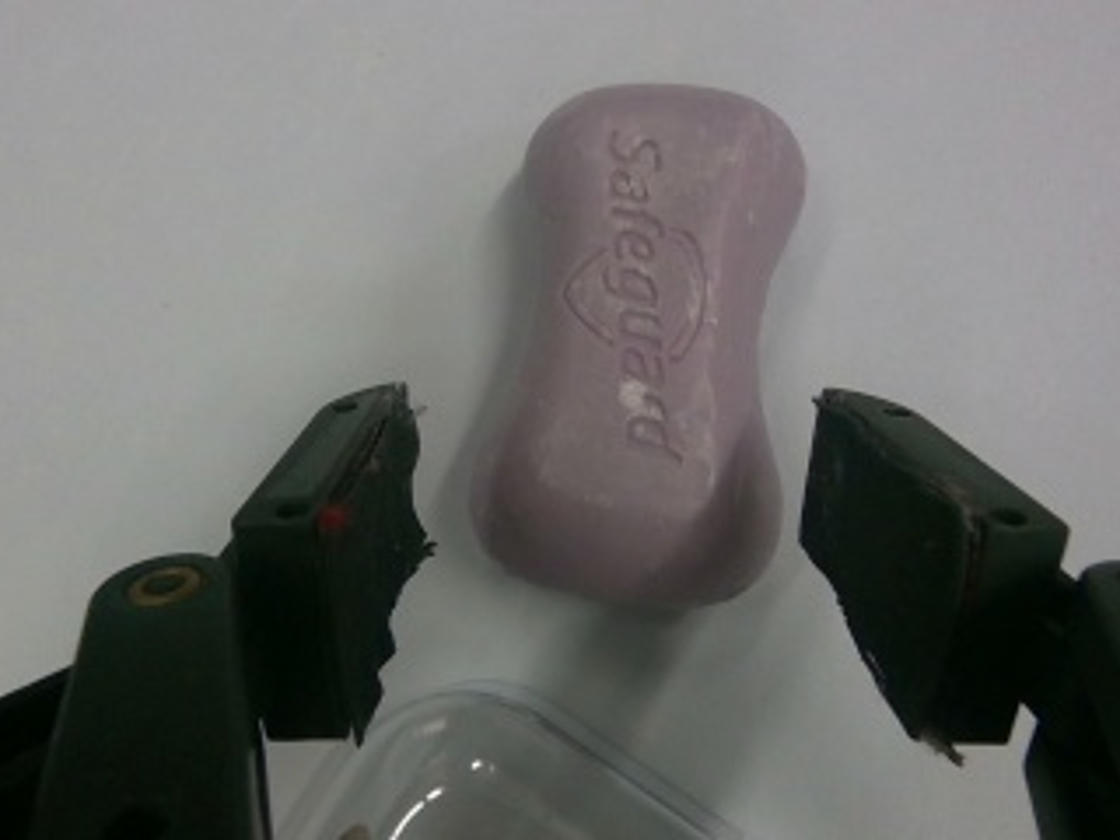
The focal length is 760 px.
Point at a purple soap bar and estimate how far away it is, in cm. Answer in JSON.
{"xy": [628, 512], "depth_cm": 11.3}
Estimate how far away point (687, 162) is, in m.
0.125
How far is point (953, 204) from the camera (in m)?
0.150
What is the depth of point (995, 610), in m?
0.071
